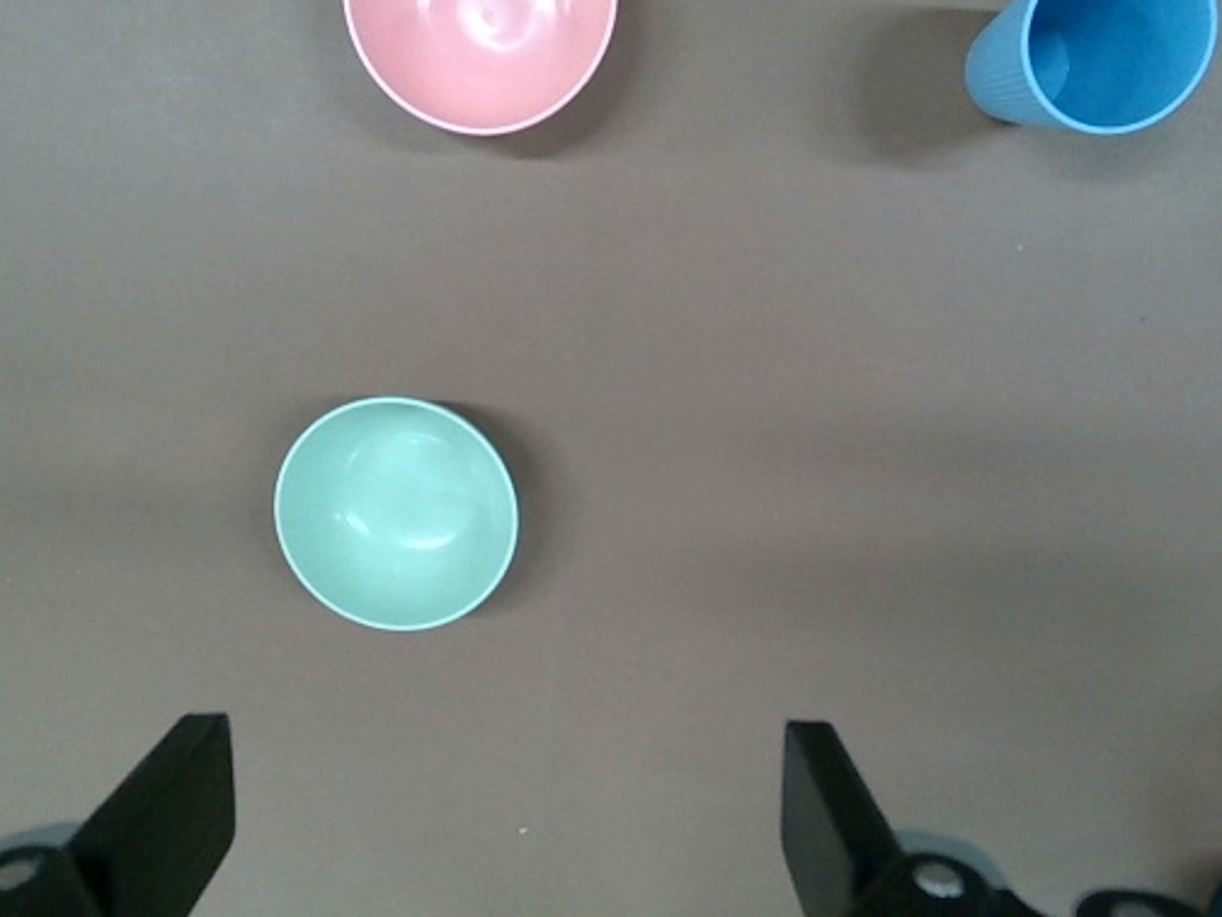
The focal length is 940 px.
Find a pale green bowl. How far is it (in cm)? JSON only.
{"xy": [393, 515], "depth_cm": 56.3}
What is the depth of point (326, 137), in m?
0.527
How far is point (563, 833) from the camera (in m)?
0.612
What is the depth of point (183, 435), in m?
0.567
